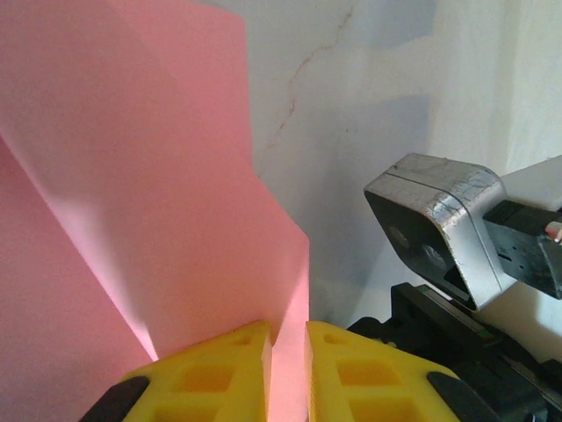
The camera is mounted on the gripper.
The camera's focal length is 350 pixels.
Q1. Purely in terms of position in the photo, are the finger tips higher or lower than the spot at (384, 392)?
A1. Higher

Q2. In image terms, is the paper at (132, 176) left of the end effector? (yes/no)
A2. Yes

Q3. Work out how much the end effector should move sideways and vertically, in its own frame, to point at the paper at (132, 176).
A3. Left 3.7 cm / up 4.4 cm

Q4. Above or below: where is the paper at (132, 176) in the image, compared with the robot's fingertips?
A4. Above

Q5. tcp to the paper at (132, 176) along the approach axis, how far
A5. About 0.7 cm

